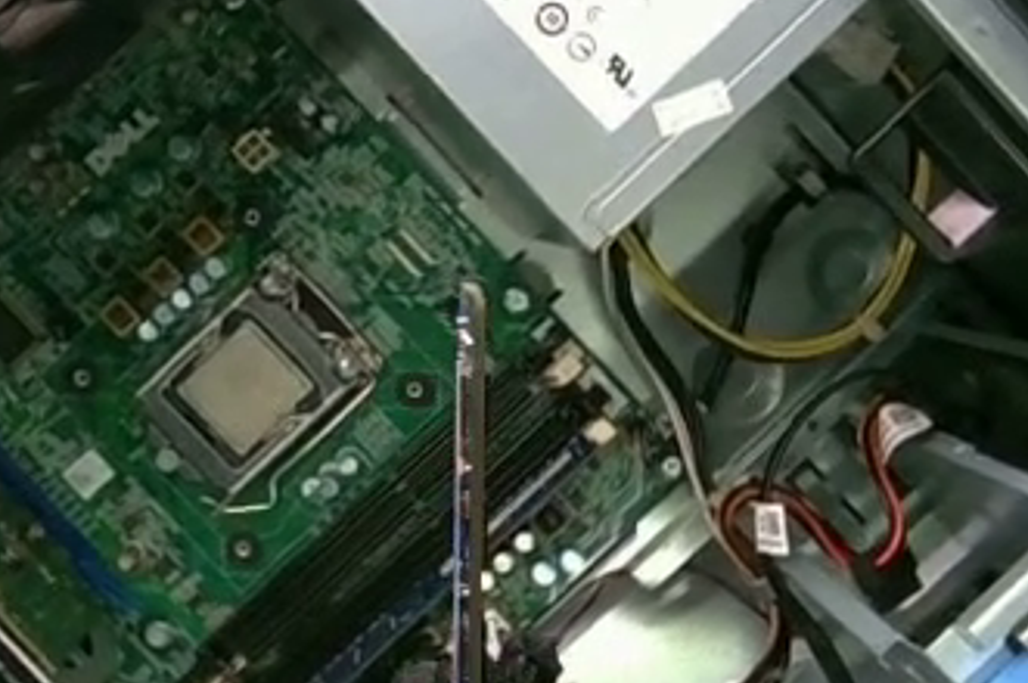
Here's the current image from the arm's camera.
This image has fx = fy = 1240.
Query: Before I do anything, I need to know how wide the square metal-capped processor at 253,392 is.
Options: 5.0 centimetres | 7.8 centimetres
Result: 5.0 centimetres
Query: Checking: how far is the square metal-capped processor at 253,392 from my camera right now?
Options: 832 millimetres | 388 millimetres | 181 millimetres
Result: 388 millimetres
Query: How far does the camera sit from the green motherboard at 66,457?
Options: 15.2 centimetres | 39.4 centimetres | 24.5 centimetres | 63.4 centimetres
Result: 39.4 centimetres
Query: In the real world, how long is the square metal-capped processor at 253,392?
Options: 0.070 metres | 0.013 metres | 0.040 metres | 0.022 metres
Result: 0.070 metres
